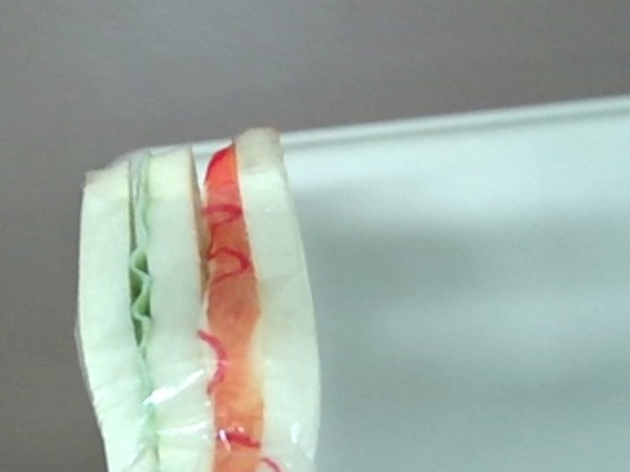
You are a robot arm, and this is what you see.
> Is the separation between the point at 4,191 and the camera under 18 cm? Yes or no?
No
> The point at 229,471 is how far from the camera (cm)? Use a full sentence.
Seen from the camera, the point at 229,471 lies at a depth of 13.1 cm.
> Taking 40 cm as the threshold, is the point at 259,151 beyond it from the camera? Yes or no?
No
